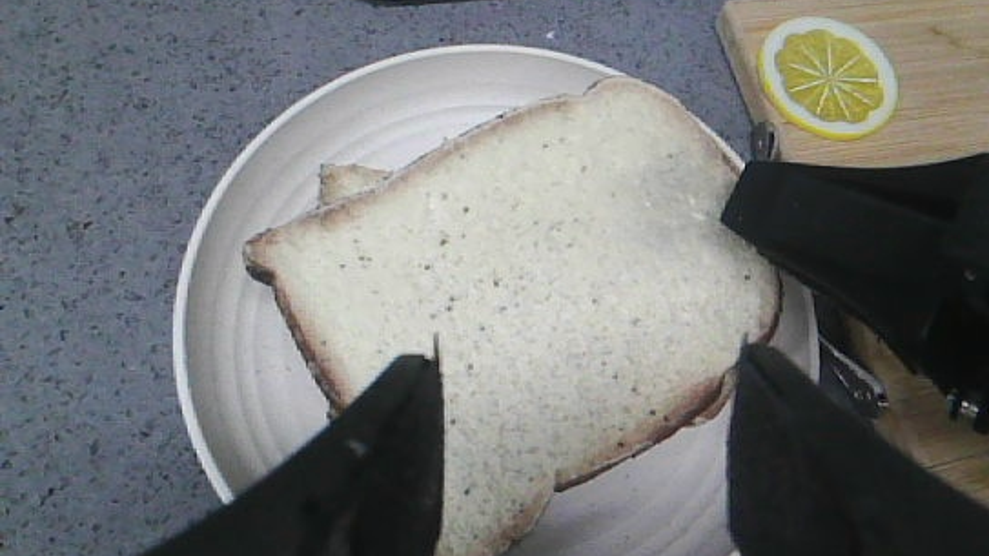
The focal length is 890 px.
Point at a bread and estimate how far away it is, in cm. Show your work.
Pixel: (556, 243)
Endpoints: (451, 143), (630, 454)
Size in the image = sqrt((630 - 451)^2 + (454 - 143)^2) = 359 px
Physical size ≈ 10.2 cm
Distance from the camera = focal length * physical size / size in the image = 890 * 10.2 / 359 = 25.3 cm
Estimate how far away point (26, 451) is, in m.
0.254
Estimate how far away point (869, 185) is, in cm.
23.1
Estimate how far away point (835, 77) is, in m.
0.359
